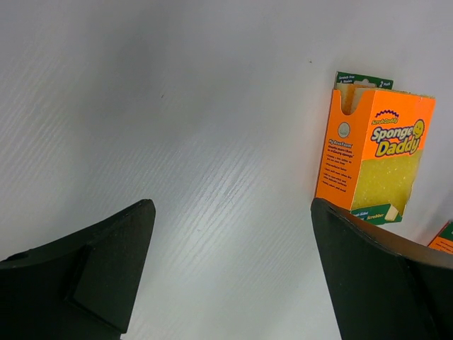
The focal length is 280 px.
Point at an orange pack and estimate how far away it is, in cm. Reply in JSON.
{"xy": [375, 136], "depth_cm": 22.0}
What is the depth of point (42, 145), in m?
0.190
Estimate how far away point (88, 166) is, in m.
0.203
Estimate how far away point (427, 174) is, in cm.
32.0
